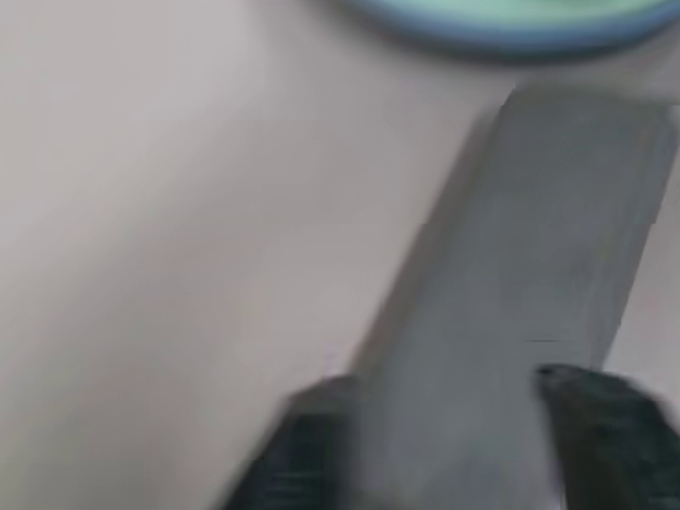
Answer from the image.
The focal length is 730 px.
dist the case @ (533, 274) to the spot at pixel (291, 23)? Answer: 14.8 cm
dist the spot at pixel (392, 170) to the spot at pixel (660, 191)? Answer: 8.7 cm
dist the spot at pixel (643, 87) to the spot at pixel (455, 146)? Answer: 7.1 cm
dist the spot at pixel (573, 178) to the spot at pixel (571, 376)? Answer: 15.3 cm
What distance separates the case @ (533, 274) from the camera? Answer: 21.5 cm
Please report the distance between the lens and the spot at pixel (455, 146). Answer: 25.2 cm
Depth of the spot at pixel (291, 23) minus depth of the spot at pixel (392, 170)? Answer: 4.7 cm
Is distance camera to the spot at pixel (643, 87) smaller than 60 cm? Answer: yes
